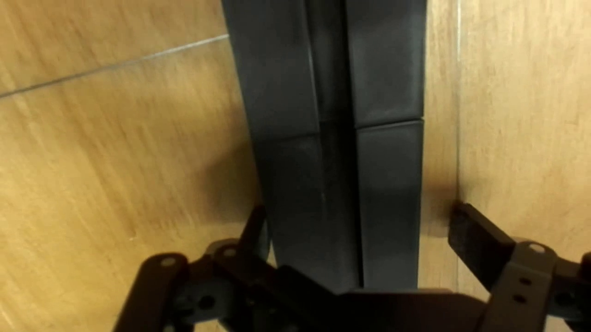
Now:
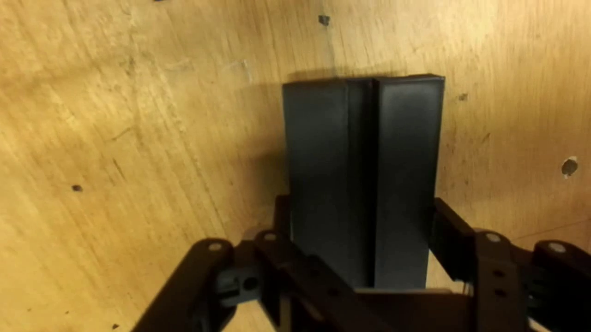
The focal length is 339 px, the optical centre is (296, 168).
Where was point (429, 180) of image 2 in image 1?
moved
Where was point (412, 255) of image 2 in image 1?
moved
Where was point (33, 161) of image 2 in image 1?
out of view
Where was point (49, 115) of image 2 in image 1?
out of view
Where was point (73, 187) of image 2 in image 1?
out of view
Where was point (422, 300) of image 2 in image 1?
on the gripper
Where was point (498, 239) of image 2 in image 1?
on the gripper
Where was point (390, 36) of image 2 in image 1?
out of view
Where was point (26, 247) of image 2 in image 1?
out of view
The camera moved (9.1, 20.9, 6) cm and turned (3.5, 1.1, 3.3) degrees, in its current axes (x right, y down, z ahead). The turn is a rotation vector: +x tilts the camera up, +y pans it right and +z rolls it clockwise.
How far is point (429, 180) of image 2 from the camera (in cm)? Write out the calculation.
Same point in image 1: it moved, so can't triangulate
Estimated depth ≈ 14.5 cm
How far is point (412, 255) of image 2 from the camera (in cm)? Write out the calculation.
Same point in image 1: it moved, so can't triangulate
Estimated depth ≈ 15.5 cm
